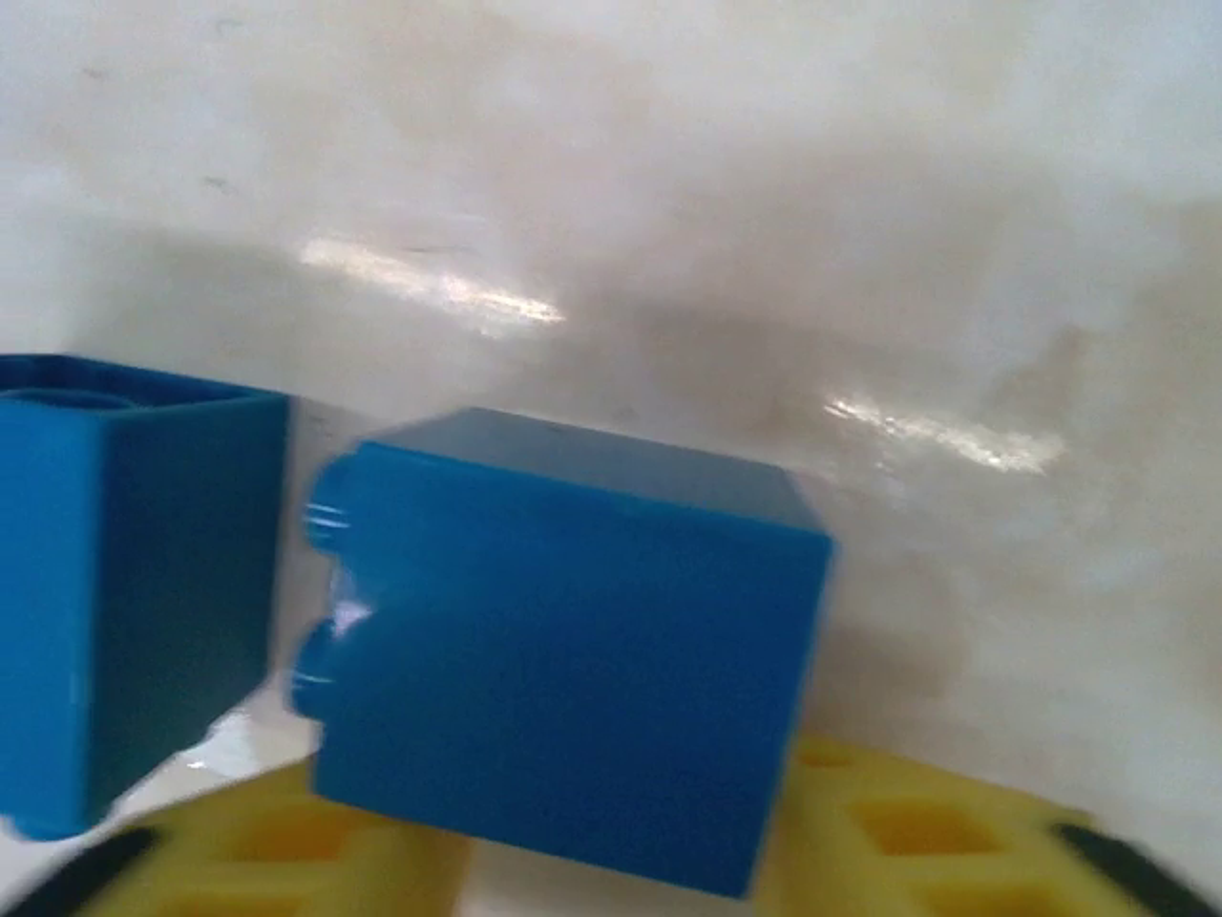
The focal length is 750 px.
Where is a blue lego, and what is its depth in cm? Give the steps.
Position in the image: (554, 663)
Opposite edges: (335, 586), (801, 692)
Apparent size = √((801 − 335)² + (692 − 586)²) = 478 px
True size ≈ 3.7 cm
Distance from the camera = focal length × true size ÷ apparent size = 750 × 3.7 ÷ 478 = 5.8 cm
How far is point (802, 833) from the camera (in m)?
0.078
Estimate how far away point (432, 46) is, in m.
0.083
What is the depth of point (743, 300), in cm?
8.4
